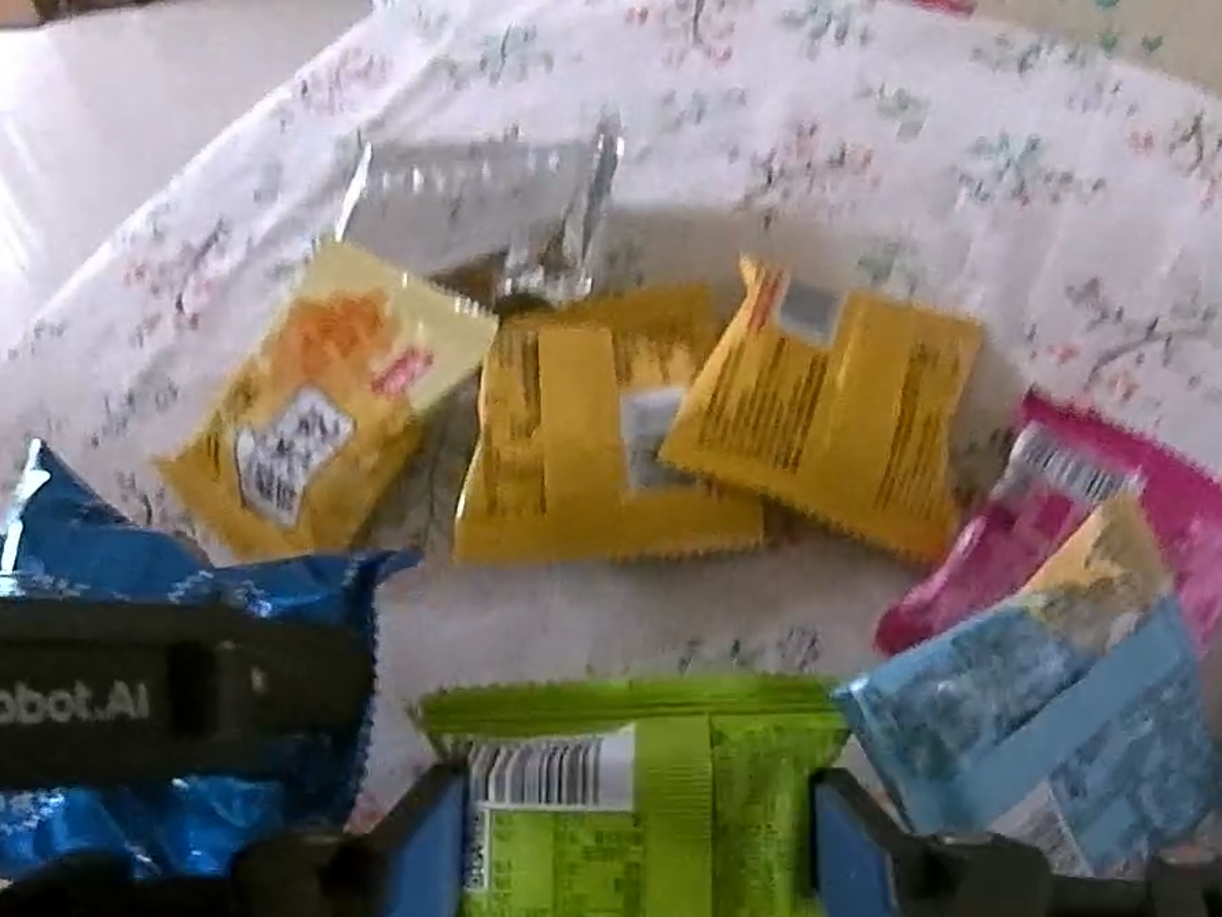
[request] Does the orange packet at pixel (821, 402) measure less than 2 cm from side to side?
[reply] No.
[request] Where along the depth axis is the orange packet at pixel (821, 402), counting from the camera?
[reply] Approximately 22.7 cm.
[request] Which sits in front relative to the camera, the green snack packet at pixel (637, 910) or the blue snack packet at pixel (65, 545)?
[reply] The green snack packet.
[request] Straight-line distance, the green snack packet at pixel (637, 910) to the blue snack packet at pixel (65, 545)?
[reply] Approximately 11.8 cm.
